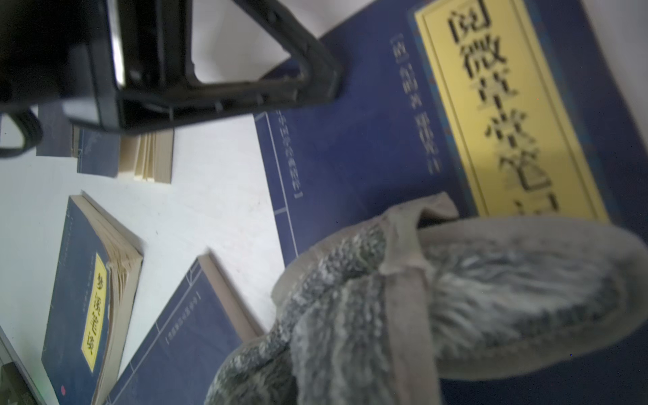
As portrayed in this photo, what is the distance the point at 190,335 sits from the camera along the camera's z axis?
14.4 cm

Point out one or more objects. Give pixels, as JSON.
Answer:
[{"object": "grey fluffy cloth", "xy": [437, 298]}]

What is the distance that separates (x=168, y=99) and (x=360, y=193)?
0.082m

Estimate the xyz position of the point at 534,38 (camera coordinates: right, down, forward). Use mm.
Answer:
(72, -52, 77)

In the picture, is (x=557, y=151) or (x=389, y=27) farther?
(x=389, y=27)

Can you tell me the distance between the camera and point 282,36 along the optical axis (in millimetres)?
91

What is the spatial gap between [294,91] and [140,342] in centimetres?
21.6

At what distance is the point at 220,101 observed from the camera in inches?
3.52

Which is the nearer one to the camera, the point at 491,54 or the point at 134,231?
the point at 491,54

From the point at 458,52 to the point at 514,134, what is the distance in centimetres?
3.5

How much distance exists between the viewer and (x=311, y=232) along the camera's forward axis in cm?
11.4

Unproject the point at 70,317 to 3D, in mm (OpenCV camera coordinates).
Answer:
(-244, 104, 219)

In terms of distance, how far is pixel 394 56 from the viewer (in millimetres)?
97

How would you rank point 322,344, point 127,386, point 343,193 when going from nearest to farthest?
point 322,344
point 343,193
point 127,386

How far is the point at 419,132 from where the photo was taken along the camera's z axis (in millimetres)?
92

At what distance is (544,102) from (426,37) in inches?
1.87

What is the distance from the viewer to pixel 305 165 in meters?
0.116

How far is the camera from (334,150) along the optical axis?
108mm
